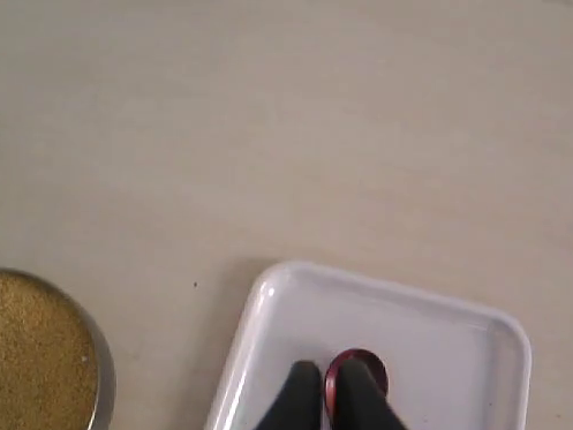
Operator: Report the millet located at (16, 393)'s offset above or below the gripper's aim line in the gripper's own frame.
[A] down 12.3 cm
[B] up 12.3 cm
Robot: [A]
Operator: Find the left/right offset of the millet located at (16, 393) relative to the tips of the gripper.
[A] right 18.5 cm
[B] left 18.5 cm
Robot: [B]
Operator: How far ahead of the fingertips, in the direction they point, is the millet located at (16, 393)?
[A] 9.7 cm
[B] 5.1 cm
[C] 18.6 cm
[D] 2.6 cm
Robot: [C]
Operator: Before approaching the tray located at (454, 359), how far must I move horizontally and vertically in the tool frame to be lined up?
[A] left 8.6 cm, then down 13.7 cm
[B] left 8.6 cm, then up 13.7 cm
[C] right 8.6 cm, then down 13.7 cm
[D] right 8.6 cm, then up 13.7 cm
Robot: [C]
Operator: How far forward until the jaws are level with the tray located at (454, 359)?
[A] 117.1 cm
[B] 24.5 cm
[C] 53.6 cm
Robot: [B]
